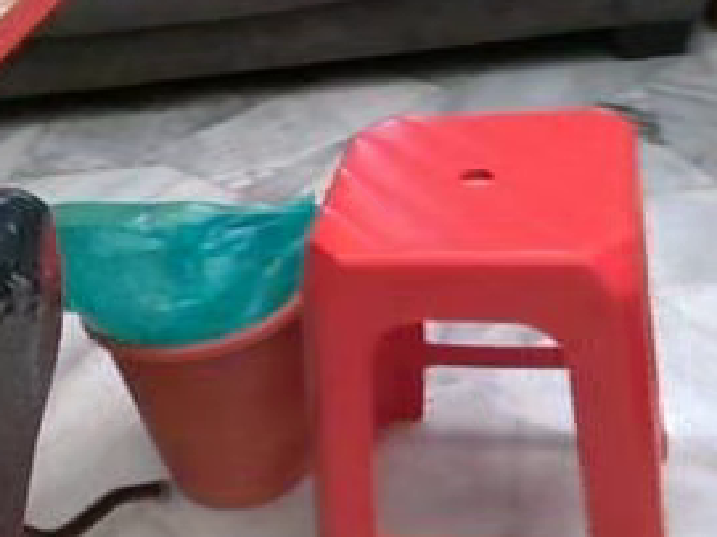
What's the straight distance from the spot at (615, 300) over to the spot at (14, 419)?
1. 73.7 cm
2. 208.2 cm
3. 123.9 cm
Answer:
1. 73.7 cm
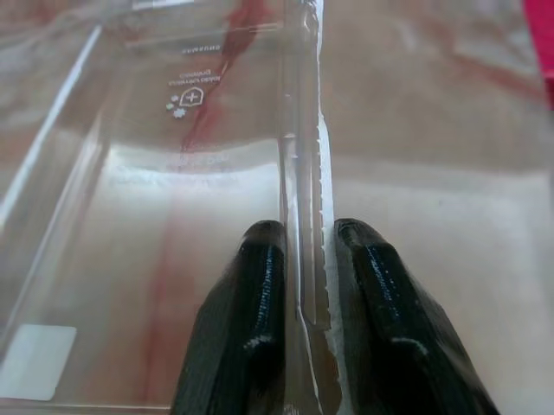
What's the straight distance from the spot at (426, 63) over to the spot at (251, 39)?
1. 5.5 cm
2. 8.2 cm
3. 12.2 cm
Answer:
2. 8.2 cm
